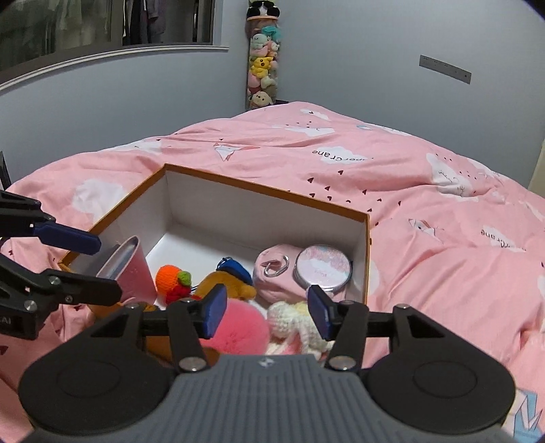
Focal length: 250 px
(1) Distance of the tilted pink cup near x=133, y=269 relative to the pompom near x=238, y=331? (in millimeters) Number only.
Solution: 129
(2) Nearer to camera: the box near x=266, y=191, or the spot at pixel x=149, y=317?
Solution: spot at pixel x=149, y=317
(3) If you stretched a string from the orange crocheted fruit near x=170, y=276 straight to the box near x=266, y=191, how long would it be? (in millimeters) Number only.
Solution: 163
(4) Compute the norm of the vector from the spot at pixel x=350, y=344 to the spot at pixel x=126, y=337. (in millimeters) Number only.
Solution: 68
